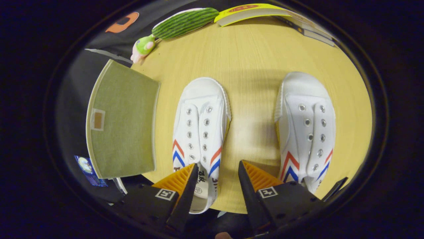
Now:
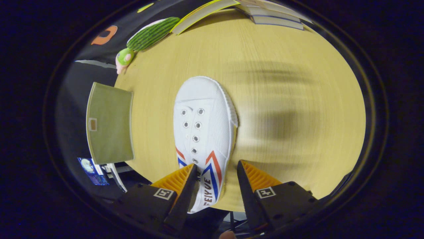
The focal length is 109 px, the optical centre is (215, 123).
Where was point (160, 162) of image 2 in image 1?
hidden
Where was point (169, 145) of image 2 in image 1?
[240, 155]
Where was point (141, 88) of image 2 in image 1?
[178, 77]
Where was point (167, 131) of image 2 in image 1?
[237, 136]
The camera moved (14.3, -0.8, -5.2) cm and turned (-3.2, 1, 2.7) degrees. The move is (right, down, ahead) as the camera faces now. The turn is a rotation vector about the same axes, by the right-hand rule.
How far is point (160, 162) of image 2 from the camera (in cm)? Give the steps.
Match in image 1: hidden, so can't triangulate
Estimated depth ~ 23.6 cm
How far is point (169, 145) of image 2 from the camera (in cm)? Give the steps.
Match in image 1: (240, 155)
Lens distortion: too large to triangulate
Estimated depth ~ 22.5 cm
